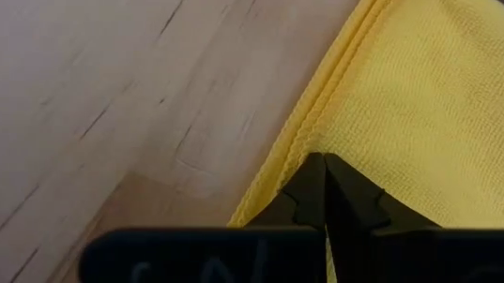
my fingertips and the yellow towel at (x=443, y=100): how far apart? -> 0.060 meters in a straight line.
